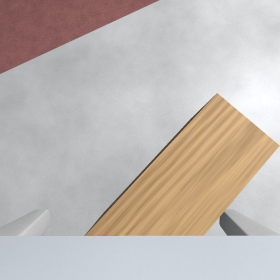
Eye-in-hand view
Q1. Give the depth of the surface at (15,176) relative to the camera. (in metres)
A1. 0.152 metres

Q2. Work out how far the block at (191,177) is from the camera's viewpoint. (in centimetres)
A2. 9.4 centimetres

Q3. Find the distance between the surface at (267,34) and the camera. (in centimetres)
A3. 16.8 centimetres

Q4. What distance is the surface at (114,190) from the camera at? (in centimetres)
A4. 15.0 centimetres

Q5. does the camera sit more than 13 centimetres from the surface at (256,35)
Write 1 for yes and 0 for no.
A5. 1

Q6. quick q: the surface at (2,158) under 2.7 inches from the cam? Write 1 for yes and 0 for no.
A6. 0

